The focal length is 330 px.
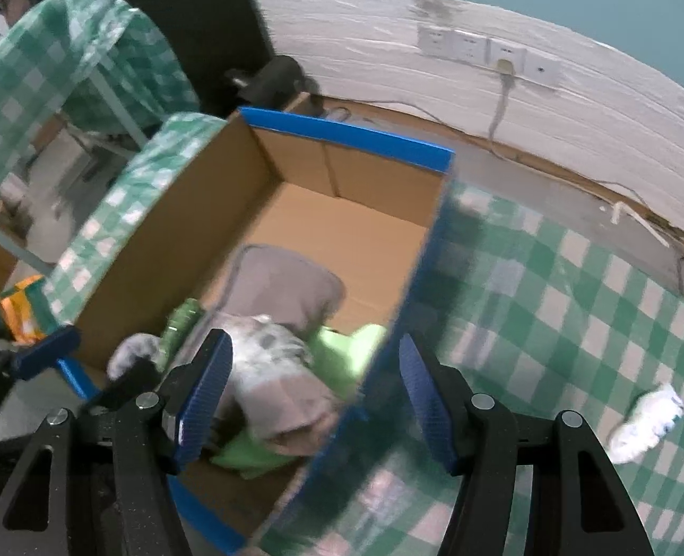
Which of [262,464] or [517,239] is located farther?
[517,239]

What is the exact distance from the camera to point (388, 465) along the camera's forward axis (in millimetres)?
228

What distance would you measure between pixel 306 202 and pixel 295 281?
0.372 ft

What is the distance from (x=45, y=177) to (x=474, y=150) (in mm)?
2211

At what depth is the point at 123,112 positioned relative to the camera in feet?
1.540

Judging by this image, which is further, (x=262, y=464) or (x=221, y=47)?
(x=221, y=47)

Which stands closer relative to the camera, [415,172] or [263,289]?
[415,172]

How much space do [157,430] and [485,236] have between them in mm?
308

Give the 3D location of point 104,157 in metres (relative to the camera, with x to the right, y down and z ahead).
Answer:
(-1.092, -0.541, 1.148)

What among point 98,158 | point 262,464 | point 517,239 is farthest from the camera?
point 98,158

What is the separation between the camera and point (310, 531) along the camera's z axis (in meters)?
0.213

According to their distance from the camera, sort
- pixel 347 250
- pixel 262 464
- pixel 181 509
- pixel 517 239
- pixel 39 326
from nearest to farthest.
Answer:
1. pixel 181 509
2. pixel 262 464
3. pixel 517 239
4. pixel 347 250
5. pixel 39 326

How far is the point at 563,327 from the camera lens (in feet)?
0.816

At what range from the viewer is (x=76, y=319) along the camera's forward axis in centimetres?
21.3

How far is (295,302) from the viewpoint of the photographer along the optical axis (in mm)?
280

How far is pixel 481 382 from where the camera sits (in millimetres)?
236

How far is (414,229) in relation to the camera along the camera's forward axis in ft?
1.065

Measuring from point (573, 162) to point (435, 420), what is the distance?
0.902m

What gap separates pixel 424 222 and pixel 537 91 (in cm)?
59.1

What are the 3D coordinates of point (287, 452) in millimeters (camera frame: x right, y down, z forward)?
(-29, 101, 167)

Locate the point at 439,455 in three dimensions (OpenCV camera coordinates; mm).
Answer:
(26, 46, 74)

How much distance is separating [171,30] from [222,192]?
61.9 centimetres

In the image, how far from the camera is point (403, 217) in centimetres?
32.8
